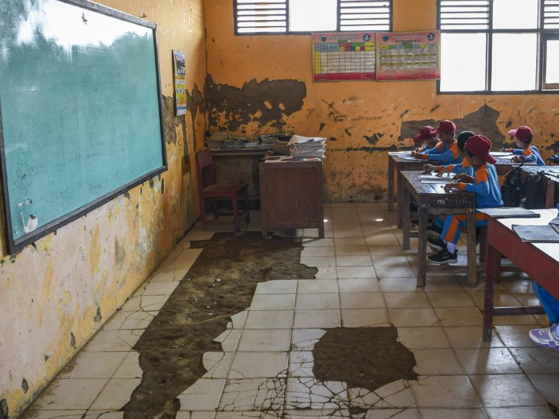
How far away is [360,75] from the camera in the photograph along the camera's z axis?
7.62m

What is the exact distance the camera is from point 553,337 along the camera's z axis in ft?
10.6

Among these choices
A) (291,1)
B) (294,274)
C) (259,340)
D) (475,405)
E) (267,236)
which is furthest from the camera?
(291,1)

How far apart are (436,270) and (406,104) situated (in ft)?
12.6

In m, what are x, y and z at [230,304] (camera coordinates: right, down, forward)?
(-0.37, 0.72, 4.20)

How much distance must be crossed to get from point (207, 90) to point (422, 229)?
451 centimetres

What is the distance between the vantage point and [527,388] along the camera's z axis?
285cm

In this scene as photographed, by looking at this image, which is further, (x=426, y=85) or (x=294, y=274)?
(x=426, y=85)

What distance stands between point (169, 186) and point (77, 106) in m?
2.21

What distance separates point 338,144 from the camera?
7.86m

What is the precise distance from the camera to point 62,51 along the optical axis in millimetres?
3271

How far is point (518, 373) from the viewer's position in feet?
9.83

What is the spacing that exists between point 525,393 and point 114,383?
87.1 inches

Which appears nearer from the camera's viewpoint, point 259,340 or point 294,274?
point 259,340

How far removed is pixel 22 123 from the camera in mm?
2842

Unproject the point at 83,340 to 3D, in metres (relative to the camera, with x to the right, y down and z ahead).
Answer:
(-1.25, 0.84, 3.57)

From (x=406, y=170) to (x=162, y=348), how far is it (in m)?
3.59

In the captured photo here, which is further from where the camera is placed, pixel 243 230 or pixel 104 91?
pixel 243 230

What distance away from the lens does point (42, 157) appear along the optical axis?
3032mm

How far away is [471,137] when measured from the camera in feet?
14.5

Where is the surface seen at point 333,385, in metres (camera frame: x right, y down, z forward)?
(0.30, 0.96, 2.98)

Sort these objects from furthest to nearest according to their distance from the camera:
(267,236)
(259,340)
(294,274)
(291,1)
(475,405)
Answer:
(291,1)
(267,236)
(294,274)
(259,340)
(475,405)

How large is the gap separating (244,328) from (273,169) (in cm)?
256
